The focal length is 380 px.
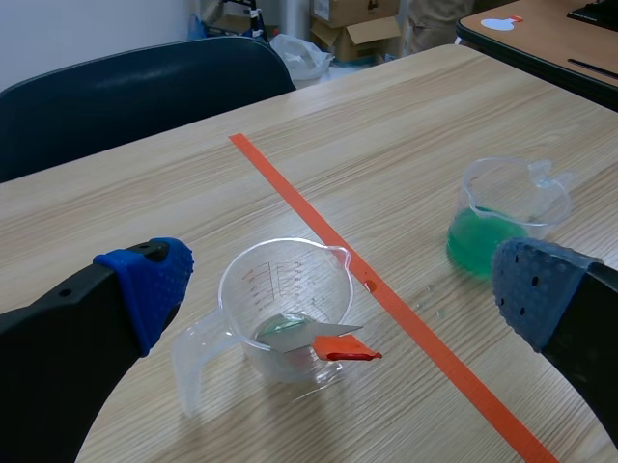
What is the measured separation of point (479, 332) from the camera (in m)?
0.33

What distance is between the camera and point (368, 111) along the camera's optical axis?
571mm

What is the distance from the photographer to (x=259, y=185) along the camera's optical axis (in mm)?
455

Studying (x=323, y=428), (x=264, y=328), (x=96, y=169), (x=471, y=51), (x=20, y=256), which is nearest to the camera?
(x=323, y=428)

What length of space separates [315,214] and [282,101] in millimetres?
251

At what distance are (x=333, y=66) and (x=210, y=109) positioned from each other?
167.5 centimetres

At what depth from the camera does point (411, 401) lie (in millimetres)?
293

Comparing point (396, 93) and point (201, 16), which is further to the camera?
point (201, 16)

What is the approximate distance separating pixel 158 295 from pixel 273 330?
0.756 ft

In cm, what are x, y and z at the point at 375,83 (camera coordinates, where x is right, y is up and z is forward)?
(10.5, 26.0, 63.0)

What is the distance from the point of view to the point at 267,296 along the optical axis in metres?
0.32

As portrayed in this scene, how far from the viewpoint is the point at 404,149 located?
1.670 feet

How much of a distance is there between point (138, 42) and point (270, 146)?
1188 millimetres

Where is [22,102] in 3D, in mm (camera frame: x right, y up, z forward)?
(-364, 172, 473)

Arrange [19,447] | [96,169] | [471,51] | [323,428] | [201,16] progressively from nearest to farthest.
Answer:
[19,447] < [323,428] < [96,169] < [471,51] < [201,16]

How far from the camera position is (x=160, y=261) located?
0.10 metres

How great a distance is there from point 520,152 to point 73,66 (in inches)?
24.20

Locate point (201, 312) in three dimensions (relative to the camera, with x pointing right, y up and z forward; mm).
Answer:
(-99, -66, 341)

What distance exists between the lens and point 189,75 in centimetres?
57.8

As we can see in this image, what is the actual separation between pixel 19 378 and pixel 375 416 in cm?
26.8

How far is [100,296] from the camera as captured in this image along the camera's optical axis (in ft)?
0.26

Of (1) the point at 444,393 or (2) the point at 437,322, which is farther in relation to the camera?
(2) the point at 437,322

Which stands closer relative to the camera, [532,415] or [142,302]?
[142,302]
